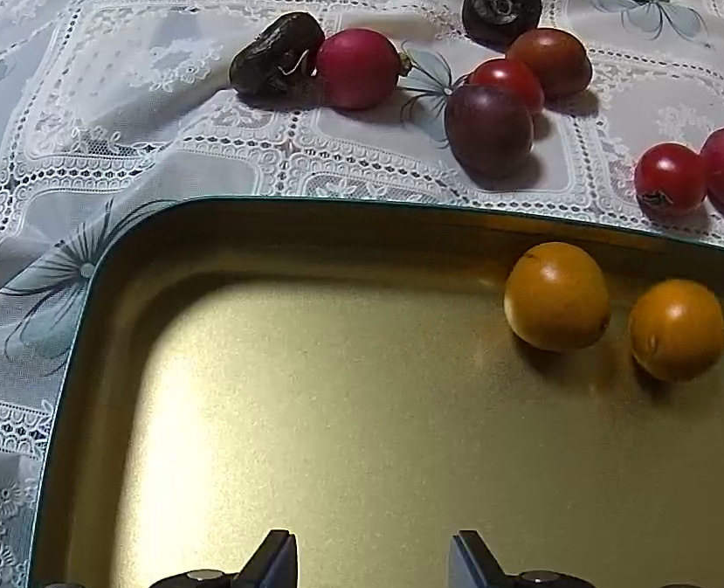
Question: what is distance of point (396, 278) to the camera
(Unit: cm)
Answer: Looks like 24.4 centimeters.

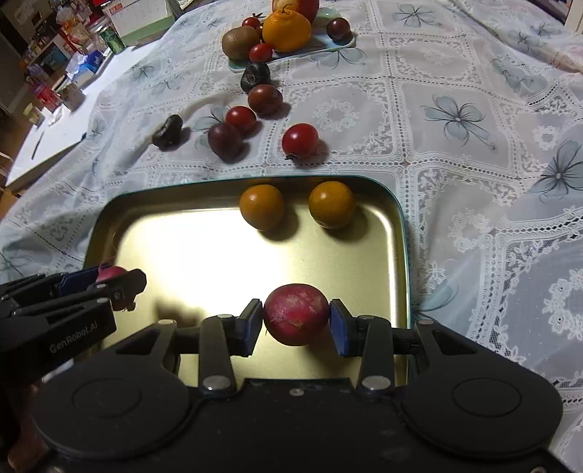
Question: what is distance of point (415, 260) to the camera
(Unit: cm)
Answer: Looks like 20.6 centimeters.

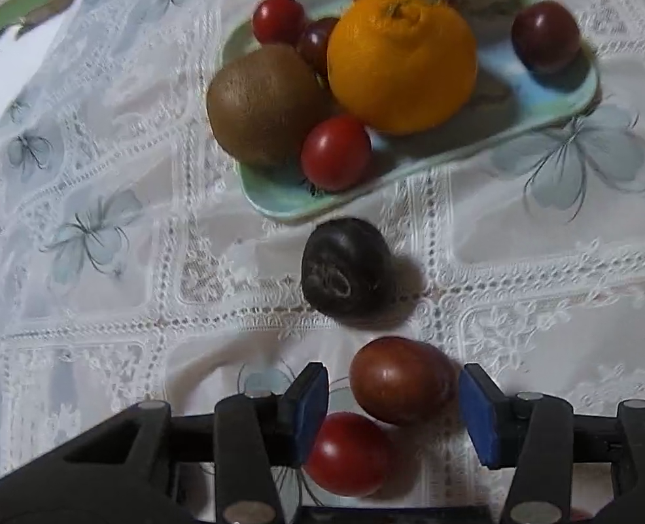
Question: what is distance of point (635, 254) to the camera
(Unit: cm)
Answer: Looks like 17.0 centimeters.

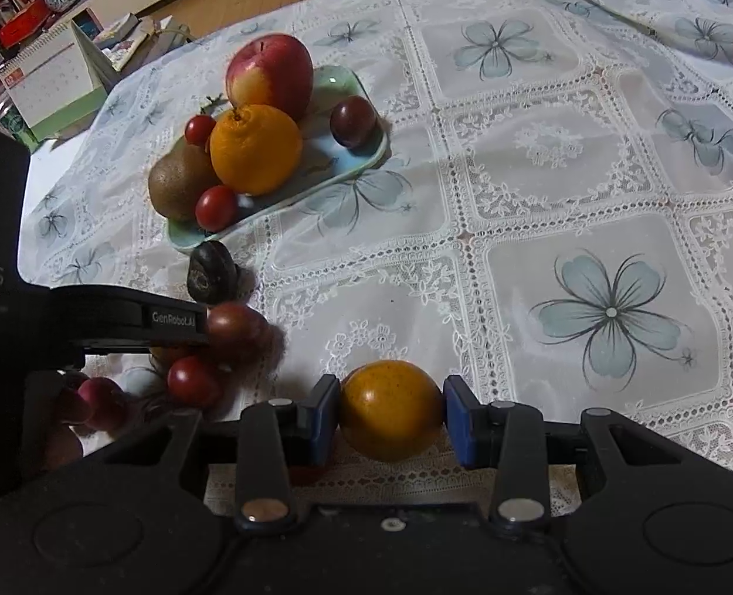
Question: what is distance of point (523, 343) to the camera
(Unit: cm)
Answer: Looks like 20.7 centimeters.

